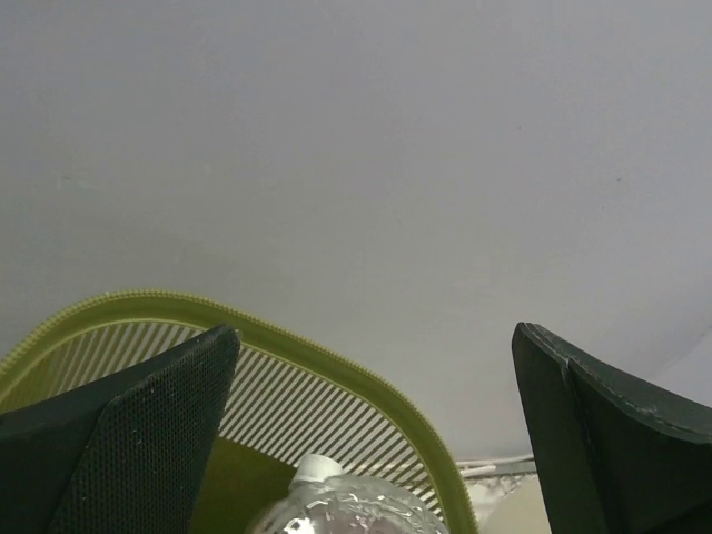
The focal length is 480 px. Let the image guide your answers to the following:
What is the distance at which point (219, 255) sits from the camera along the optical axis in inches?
13.29

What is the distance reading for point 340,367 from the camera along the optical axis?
0.323 m

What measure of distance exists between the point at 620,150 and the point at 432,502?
312 millimetres

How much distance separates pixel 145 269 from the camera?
1.074ft

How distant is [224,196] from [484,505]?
0.690 m

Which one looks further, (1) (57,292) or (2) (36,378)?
(1) (57,292)

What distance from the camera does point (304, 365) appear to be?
12.61 inches

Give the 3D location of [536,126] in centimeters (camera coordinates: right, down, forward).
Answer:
(13.1, -10.2, 33.9)

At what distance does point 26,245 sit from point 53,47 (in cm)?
11.9

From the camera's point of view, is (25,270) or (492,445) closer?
(25,270)

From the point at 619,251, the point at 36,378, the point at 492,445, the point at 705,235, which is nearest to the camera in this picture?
the point at 36,378

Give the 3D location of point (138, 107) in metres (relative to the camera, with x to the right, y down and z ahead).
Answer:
(-0.110, -0.081, 0.255)

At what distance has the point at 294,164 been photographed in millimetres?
305

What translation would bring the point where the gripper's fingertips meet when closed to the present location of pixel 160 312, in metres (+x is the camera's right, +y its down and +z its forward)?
(-0.112, 0.004, 0.124)

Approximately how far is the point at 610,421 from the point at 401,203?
0.284 metres

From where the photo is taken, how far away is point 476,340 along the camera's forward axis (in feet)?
1.776

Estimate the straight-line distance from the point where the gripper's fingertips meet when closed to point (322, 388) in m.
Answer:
0.195

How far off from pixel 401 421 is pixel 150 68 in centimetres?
25.3

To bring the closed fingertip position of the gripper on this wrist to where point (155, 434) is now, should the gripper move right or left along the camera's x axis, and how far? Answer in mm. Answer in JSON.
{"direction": "left", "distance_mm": 47}

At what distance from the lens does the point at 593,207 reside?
0.429 metres

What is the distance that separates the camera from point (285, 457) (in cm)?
35.7

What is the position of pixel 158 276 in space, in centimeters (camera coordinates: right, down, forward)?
(-13.2, 0.6, 33.5)

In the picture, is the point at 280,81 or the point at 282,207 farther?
the point at 282,207

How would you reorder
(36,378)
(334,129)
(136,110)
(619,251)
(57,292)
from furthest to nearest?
(619,251), (57,292), (334,129), (136,110), (36,378)

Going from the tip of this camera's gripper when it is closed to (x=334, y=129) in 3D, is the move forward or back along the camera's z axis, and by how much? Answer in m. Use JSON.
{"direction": "forward", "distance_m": 0.147}

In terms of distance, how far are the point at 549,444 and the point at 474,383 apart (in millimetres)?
527

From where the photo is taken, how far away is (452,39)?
0.903 feet
